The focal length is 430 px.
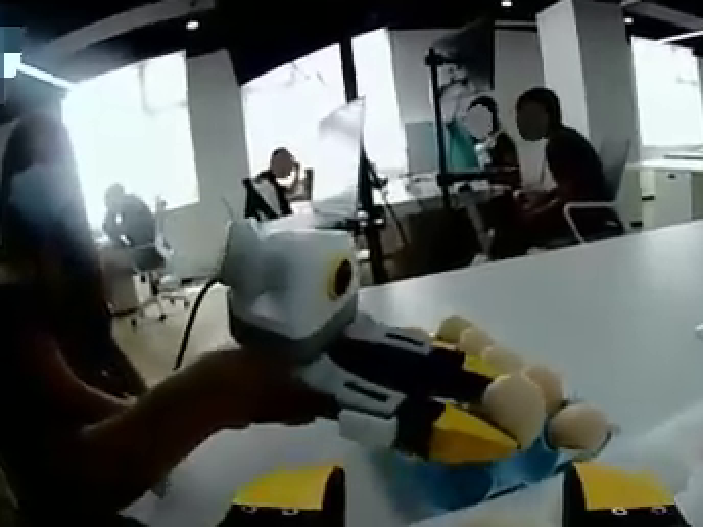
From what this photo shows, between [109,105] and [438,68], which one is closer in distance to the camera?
[438,68]

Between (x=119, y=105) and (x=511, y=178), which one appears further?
(x=119, y=105)

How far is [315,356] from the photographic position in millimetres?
248

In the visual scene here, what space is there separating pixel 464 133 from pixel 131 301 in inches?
133.50

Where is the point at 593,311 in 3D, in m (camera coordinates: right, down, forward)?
(0.319, 0.065, 0.507)

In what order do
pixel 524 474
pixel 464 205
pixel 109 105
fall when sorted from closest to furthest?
pixel 524 474 → pixel 464 205 → pixel 109 105

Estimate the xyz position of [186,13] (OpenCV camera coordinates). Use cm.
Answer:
(-182.7, -248.7, 366.7)

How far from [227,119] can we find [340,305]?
479.8 centimetres

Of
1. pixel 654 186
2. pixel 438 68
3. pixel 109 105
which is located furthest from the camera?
pixel 109 105

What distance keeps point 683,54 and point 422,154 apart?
4271 millimetres

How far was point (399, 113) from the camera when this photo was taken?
4.603 m

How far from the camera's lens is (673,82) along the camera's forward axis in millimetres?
4287

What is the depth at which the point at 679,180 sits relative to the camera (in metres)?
2.498

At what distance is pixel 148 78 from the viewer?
426.7 cm

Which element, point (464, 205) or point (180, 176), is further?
point (180, 176)

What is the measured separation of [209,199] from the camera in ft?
15.198

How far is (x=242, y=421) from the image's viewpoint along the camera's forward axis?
0.925 feet

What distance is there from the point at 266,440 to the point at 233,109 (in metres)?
4.732

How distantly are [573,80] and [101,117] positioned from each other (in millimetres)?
5209

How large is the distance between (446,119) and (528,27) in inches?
147.80

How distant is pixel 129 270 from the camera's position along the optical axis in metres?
3.734

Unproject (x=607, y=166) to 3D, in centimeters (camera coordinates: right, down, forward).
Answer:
(134.5, -53.8, 197.2)

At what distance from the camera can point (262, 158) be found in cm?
462.9
